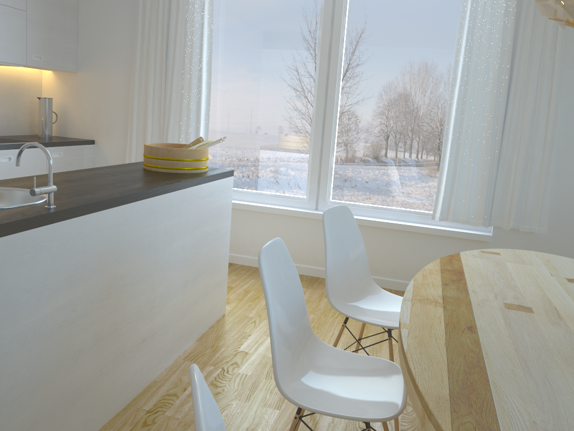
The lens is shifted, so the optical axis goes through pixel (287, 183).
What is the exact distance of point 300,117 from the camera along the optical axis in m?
4.11

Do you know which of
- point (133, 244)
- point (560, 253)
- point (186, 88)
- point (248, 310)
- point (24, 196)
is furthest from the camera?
point (186, 88)

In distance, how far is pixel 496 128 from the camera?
3.52 meters

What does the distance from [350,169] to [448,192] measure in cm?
80

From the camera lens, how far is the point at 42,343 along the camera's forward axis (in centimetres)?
164

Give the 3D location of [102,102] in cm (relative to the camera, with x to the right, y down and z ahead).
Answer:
(-167, -74, 451)

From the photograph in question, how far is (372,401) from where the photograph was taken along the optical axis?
1550 millimetres

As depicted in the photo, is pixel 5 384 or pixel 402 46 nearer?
pixel 5 384

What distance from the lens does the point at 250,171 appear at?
4292 millimetres

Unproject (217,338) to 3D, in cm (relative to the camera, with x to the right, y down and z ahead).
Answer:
(-40, 90, 290)

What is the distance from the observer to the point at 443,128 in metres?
3.82

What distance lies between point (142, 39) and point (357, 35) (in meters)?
1.84

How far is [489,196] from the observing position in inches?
141

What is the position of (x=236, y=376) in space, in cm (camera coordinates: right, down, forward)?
(-25, 97, 250)

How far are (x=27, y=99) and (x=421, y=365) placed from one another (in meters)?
4.42

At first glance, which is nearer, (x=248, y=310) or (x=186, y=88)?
(x=248, y=310)

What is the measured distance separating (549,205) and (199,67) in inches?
115

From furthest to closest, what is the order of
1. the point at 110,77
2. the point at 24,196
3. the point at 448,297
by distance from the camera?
the point at 110,77
the point at 24,196
the point at 448,297

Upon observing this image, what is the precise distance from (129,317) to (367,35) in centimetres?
279

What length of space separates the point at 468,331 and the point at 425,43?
110 inches

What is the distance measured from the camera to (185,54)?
13.5 ft

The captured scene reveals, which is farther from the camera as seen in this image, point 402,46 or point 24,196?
point 402,46

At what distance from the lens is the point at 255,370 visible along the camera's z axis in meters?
2.57
